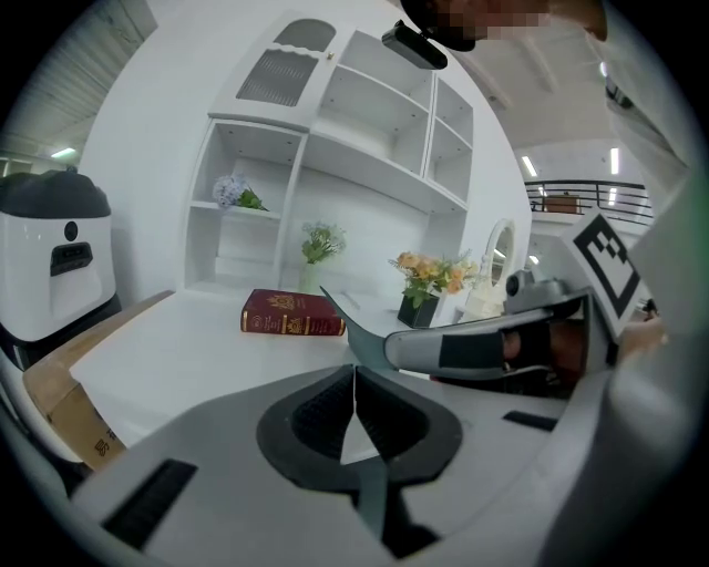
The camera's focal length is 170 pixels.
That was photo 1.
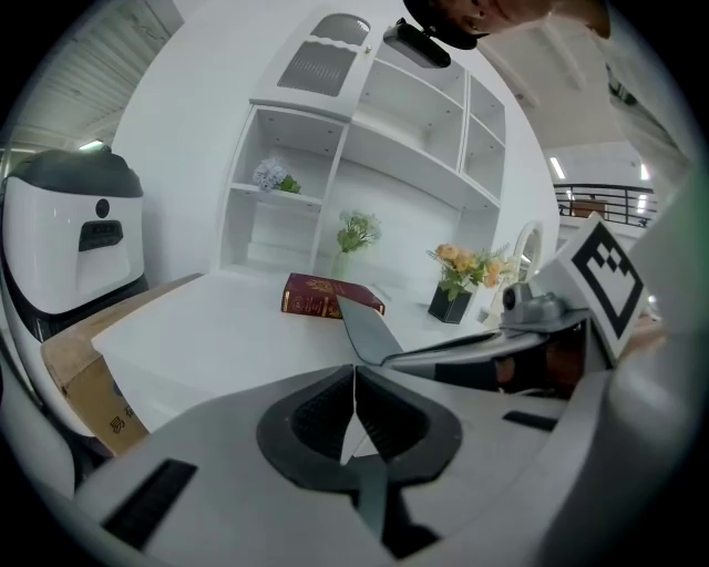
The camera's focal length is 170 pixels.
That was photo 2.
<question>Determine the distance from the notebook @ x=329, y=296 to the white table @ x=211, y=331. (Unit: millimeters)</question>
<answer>222</answer>
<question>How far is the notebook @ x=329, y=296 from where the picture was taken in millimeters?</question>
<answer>345</answer>
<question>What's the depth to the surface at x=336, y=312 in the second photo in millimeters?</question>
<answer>343</answer>
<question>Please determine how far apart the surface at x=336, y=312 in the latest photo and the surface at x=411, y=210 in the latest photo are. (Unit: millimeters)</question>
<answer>640</answer>
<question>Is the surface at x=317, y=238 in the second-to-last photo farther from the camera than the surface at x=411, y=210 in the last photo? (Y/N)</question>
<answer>N</answer>
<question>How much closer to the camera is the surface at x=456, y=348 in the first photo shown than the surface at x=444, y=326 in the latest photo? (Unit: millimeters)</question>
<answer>390</answer>
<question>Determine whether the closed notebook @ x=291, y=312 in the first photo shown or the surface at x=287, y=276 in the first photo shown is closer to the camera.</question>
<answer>closed notebook @ x=291, y=312 in the first photo shown</answer>
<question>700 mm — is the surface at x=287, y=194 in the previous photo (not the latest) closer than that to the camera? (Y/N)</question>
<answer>Y</answer>
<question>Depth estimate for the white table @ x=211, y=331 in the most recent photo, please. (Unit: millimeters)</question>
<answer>199</answer>
